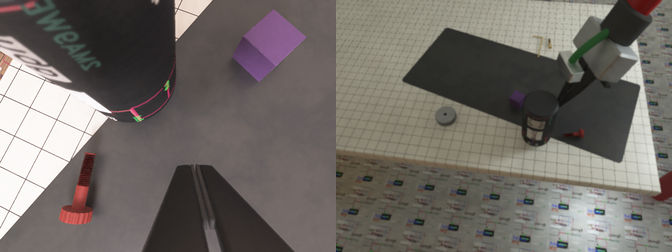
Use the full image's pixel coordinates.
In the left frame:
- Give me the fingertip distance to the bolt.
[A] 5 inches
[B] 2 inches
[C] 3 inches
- C
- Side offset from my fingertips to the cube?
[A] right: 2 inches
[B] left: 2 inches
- A
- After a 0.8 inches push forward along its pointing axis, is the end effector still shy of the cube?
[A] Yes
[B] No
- A
